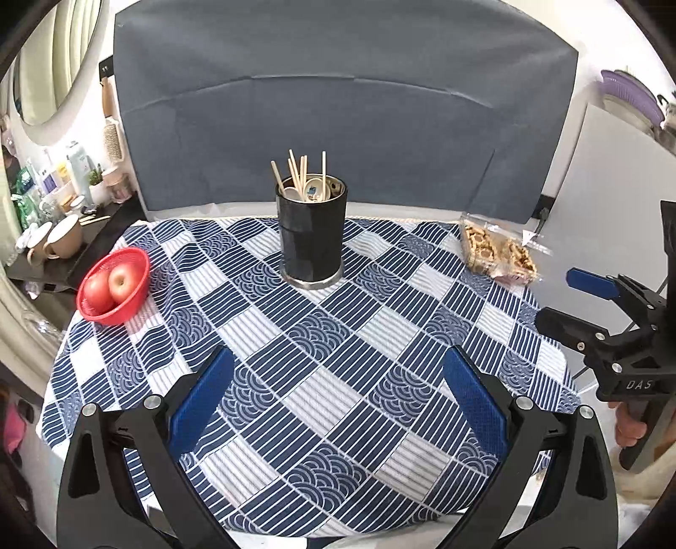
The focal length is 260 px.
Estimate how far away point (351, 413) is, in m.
0.295
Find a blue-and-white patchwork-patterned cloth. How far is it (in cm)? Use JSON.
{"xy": [339, 429], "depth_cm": 27.9}
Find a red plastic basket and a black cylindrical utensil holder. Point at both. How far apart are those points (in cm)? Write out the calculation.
Red plastic basket: at (134, 256), depth: about 39.1 cm
Black cylindrical utensil holder: at (311, 227), depth: about 35.7 cm
Difference in the image plane: about 35.5 cm
Depth difference = 39.1 - 35.7 = 3.4 cm
Total distance = sqrt(difference in the image plane^2 + depth difference^2) = sqrt(35.5^2 + 3.4^2) = 35.7 cm
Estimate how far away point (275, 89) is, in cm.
42.1
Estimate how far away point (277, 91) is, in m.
0.424
